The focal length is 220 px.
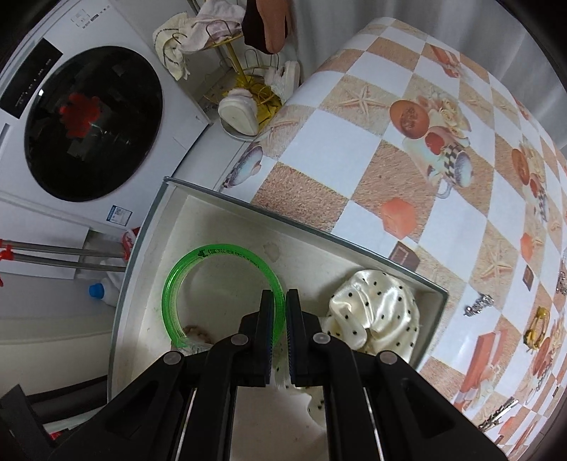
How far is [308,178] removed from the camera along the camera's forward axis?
16.3cm

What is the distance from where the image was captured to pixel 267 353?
7.1 cm

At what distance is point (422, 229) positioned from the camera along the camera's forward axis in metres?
0.142

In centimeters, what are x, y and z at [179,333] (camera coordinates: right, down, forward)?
(-6.7, 6.2, 12.7)

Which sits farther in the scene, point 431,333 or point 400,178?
point 400,178

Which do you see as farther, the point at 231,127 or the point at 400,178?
the point at 231,127

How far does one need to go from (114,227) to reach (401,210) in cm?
91.5

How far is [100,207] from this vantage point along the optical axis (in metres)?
0.576

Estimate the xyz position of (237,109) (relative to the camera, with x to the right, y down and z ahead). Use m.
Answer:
(-0.129, -0.429, 0.604)

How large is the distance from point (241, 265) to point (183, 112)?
0.819m

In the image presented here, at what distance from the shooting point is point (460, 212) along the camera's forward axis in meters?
0.137

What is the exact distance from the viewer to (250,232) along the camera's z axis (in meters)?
0.161

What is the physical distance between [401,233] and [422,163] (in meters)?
0.069

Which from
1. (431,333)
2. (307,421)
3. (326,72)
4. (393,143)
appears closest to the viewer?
(431,333)

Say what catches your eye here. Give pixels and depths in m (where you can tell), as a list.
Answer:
- tray [319, 234]: 0.123 m
- green bangle [173, 283]
- cream polka-dot scrunchie [375, 311]: 0.115 m
- checkered tablecloth [390, 148]: 0.155 m

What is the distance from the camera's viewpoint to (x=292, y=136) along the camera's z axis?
171 mm

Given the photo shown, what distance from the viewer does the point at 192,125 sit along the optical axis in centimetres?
77.3

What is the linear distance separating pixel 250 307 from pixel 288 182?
98mm
